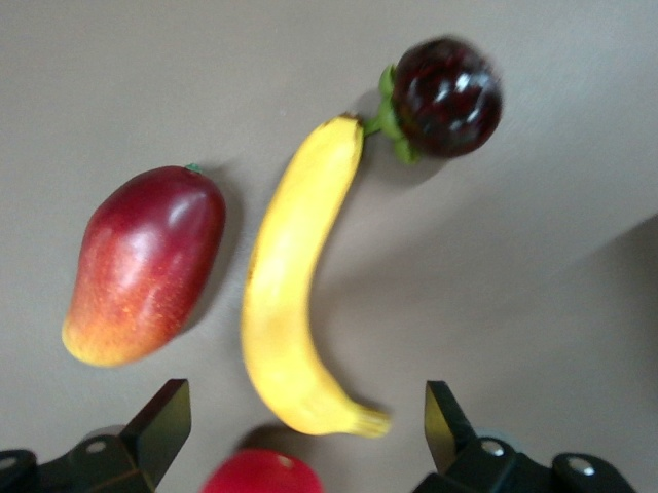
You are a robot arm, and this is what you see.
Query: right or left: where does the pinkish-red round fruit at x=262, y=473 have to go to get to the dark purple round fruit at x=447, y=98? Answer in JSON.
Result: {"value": "right"}
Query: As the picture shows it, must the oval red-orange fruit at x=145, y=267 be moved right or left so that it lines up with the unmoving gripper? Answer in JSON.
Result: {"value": "right"}
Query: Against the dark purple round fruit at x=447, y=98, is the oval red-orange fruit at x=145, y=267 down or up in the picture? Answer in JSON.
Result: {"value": "down"}
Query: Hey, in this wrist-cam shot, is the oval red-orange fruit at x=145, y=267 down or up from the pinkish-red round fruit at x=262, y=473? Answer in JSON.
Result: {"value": "up"}
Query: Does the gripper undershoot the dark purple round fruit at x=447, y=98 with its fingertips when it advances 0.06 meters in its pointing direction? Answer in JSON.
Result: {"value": false}
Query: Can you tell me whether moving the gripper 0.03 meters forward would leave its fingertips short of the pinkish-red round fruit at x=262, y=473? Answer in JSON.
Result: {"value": true}
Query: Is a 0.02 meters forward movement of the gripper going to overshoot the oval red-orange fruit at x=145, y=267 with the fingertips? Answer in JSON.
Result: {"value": false}
